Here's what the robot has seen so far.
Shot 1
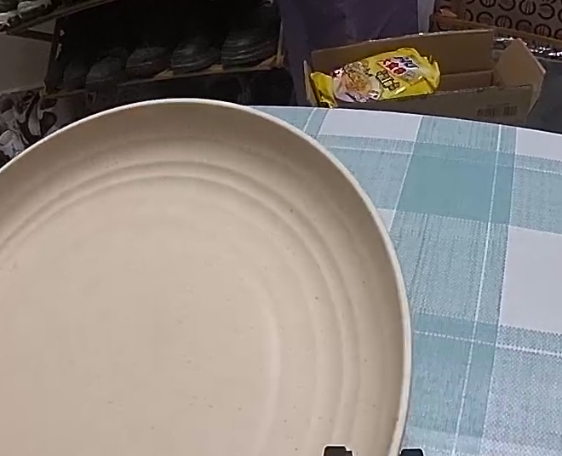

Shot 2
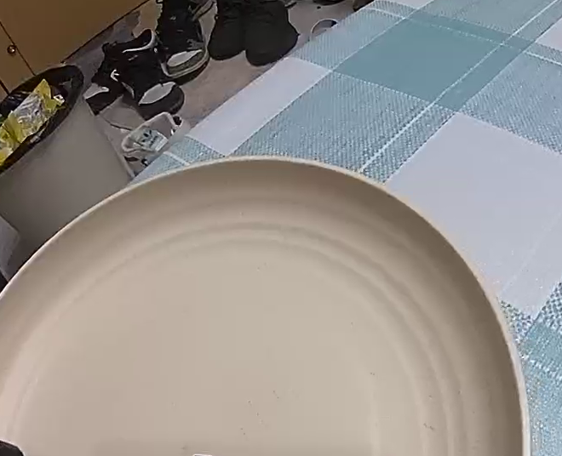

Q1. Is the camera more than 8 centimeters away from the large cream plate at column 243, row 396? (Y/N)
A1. Y

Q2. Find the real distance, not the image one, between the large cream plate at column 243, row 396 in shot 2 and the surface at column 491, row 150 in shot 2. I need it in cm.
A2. 13.3 centimeters

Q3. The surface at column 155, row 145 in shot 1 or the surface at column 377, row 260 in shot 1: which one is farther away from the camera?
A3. the surface at column 155, row 145 in shot 1

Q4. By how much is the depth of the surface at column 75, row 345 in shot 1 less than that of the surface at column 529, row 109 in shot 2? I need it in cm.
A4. 3.3 centimeters

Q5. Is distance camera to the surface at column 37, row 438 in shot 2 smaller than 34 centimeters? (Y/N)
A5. Y

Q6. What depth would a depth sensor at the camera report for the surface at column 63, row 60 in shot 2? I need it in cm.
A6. 165.6 centimeters

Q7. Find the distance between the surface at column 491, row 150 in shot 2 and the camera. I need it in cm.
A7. 19.6 centimeters

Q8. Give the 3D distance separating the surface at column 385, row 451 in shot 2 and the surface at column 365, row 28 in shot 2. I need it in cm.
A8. 23.6 centimeters

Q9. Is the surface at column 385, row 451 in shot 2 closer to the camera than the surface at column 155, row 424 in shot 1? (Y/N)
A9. Y

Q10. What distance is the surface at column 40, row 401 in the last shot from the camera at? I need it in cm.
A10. 17.0 centimeters

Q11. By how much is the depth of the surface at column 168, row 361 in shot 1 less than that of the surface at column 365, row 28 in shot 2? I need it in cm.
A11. 11.9 centimeters

